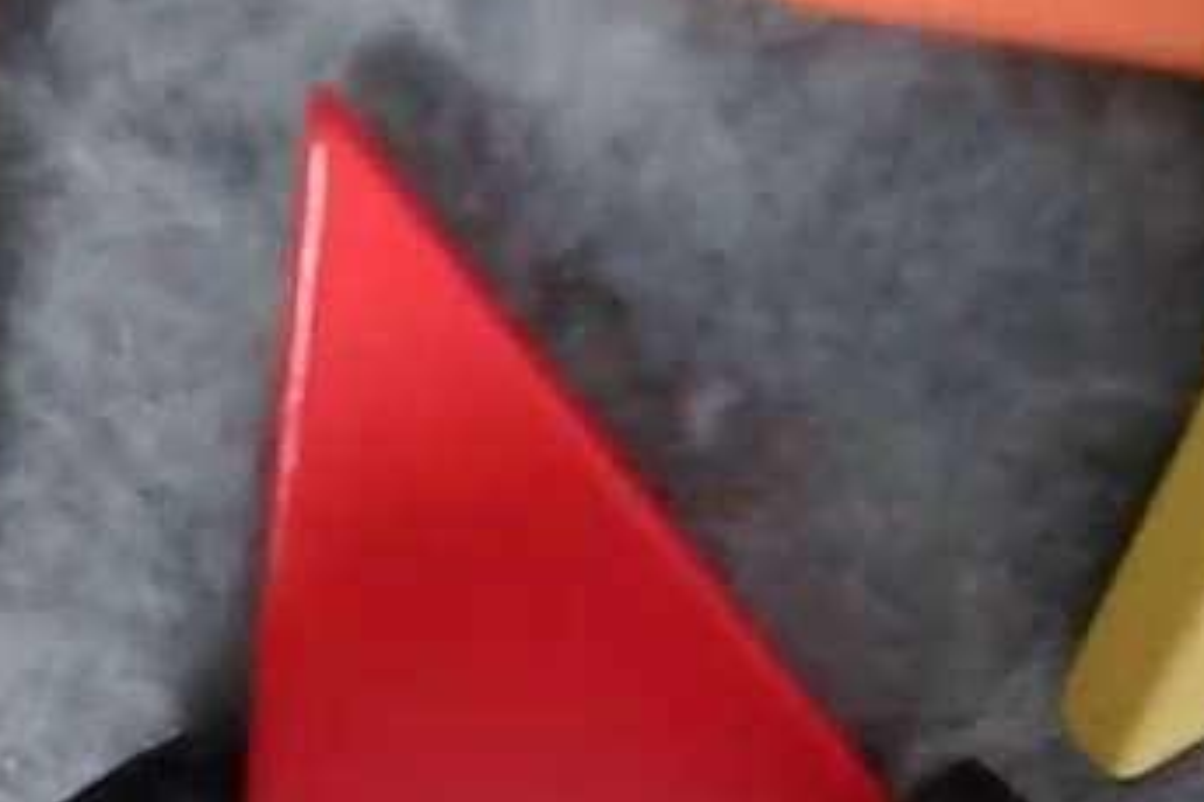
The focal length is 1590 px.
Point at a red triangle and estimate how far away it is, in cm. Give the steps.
Location: (551, 793)
Opposite edges: (257, 687), (839, 736)
Apparent span = √((839 - 257)² + (736 - 687)²) = 584 px
Real span ≈ 4.2 cm
Distance = focal length · real span / apparent span = 1590 · 4.2 / 584 = 11.4 cm
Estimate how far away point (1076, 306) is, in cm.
10.5
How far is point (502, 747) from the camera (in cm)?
11.1
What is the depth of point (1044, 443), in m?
0.109
